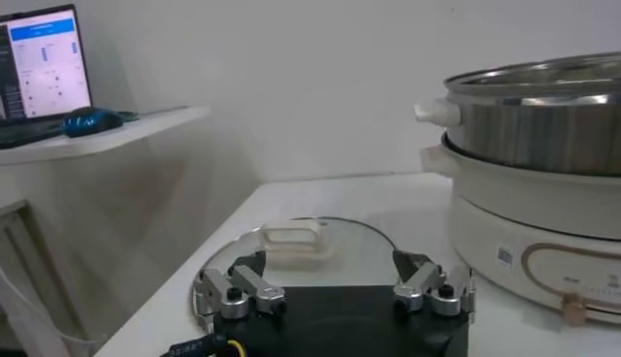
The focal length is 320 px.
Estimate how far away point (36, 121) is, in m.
0.73
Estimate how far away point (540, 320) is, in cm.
30.7
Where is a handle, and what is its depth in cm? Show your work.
Position in the image: (437, 112)
Edges: (414, 112), (459, 112)
Size in pixels = 459 − 414 = 45 px
Real size ≈ 4.8 cm
Depth = focal length × real size ÷ size in pixels = 320 × 4.8 ÷ 45 = 34.1 cm
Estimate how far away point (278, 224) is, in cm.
42.9
